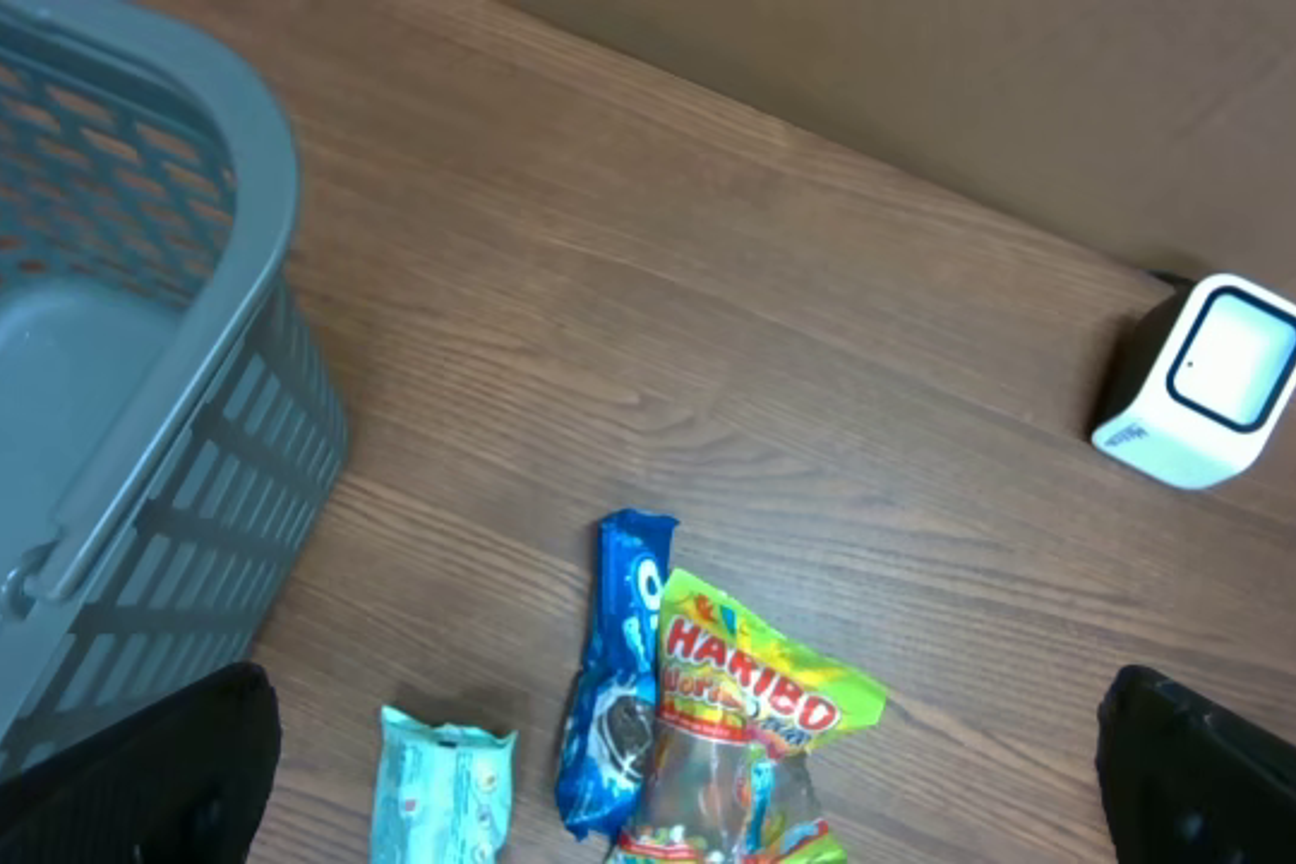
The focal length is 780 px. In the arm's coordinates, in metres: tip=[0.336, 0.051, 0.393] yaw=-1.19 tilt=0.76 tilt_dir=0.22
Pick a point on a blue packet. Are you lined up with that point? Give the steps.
Blue packet: pixel (608, 735)
Going straight down, the gripper lands at: (573, 678)
Error right in the image ≈ 0.021 m
Error up in the image ≈ -0.031 m
Image right, in the arm's axes = (cos(yaw), sin(yaw)) = (cos(-1.19), sin(-1.19)) = (0.372, -0.928)
Image up, in the arm's axes = (-sin(yaw), cos(yaw)) = (0.928, 0.372)
Move = error right × image right + error up × image up = 0.021 × (0.372, -0.928) + (-0.031) × (0.928, 0.372) = (-0.021, -0.031) m
Target = tip + move = (0.336, 0.051) + (-0.021, -0.031) = (0.315, 0.020) m
Length of the move = √((-0.021)² + (-0.031)²) = 0.037 m
Lined up (within 0.02 m)? 0.037 ≥ 0.02, so no
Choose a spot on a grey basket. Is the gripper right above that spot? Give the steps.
Grey basket: pixel (128, 435)
Going straight down, the gripper lands at: (573, 678)
Error right in the image ≈ -0.137 m
Error up in the image ≈ 0.068 m
Image right, in the arm's axes = (cos(yaw), sin(yaw)) = (cos(-1.19), sin(-1.19)) = (0.372, -0.928)
Image up, in the arm's axes = (-sin(yaw), cos(yaw)) = (0.928, 0.372)
Move = error right × image right + error up × image up = -0.137 × (0.372, -0.928) + 0.068 × (0.928, 0.372) = (0.012, 0.152) m
Target = tip + move = (0.336, 0.051) + (0.012, 0.152) = (0.348, 0.203) m
Length of the move = √(0.012² + 0.152²) = 0.152 m
Lined up (within 0.02 m)? 0.152 ≥ 0.02, so no
